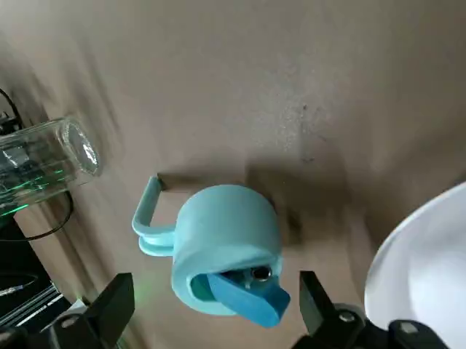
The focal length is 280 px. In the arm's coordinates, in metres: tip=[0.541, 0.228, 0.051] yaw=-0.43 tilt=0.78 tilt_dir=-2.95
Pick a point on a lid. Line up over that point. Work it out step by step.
Lid: pixel (225, 246)
Spot straight below the gripper: (218, 274)
Offset right in the image ≈ 0.008 m
Offset up in the image ≈ 0.028 m
Image right, in the arm's axes = (cos(yaw), sin(yaw)) = (cos(-0.43), sin(-0.43)) = (0.909, -0.417)
Image up, in the arm's axes = (-sin(yaw), cos(yaw)) = (0.417, 0.909)
Move = offset right * image right + offset up * image up = 0.008 * (0.909, -0.417) + 0.028 * (0.417, 0.909) = (0.019, 0.022) m
New position = tip + move = (0.541, 0.228) + (0.019, 0.022) = (0.560, 0.250) m
Length of the move = sqrt(0.019^2 + 0.022^2) = 0.029 m
Already lined up (within 0.02 m)? 0.029 >= 0.02, so no
